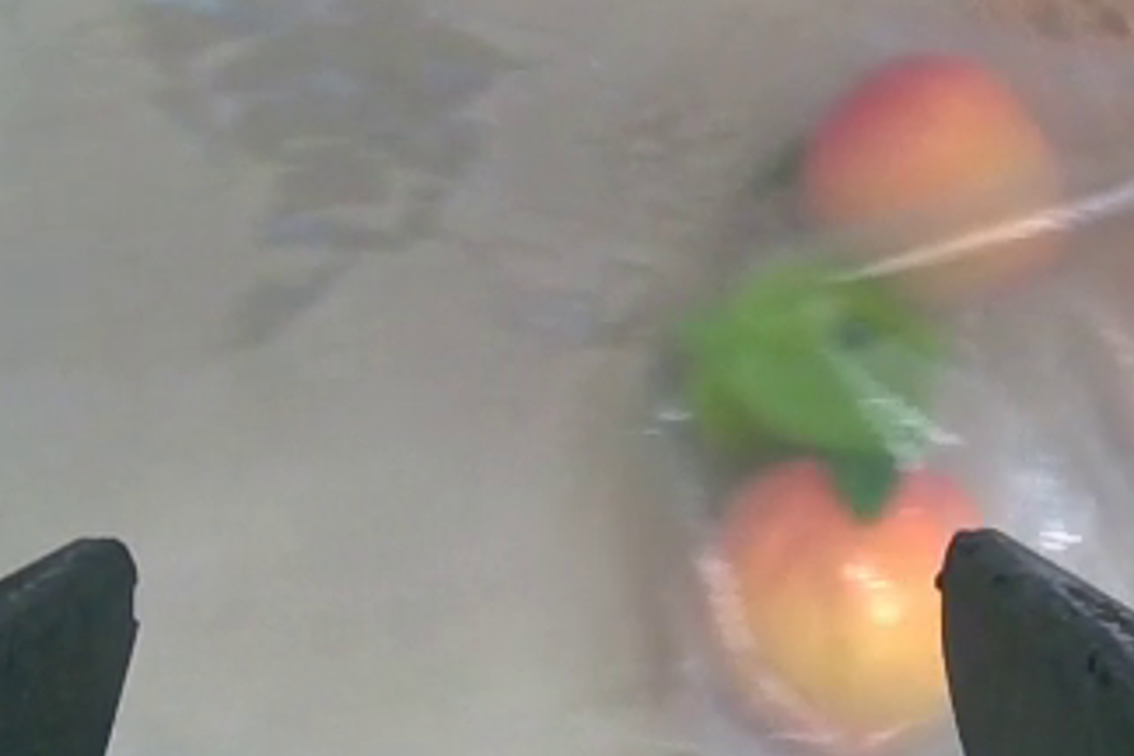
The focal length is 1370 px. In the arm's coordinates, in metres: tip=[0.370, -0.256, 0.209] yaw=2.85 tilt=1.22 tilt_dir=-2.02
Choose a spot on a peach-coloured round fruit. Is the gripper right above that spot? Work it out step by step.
Peach-coloured round fruit: pixel (820, 593)
Spot straight below the gripper: (218, 707)
Gap right in the picture ~ 0.124 m
Gap up in the picture ~ 0.027 m
Picture right, in the arm's axes = (cos(yaw), sin(yaw)) = (cos(2.85), sin(2.85)) = (-0.958, 0.287)
Picture up, in the arm's axes = (-sin(yaw), cos(yaw)) = (-0.287, -0.958)
Move = gap right * picture right + gap up * picture up = 0.124 * (-0.958, 0.287) + 0.027 * (-0.287, -0.958) = (-0.127, 0.010) m
New position = tip + move = (0.370, -0.256) + (-0.127, 0.010) = (0.243, -0.246) m
Distance to move = sqrt((-0.127)**2 + 0.010**2) = 0.127 m
Lined up (within 0.02 m)? 0.127 >= 0.02, so no
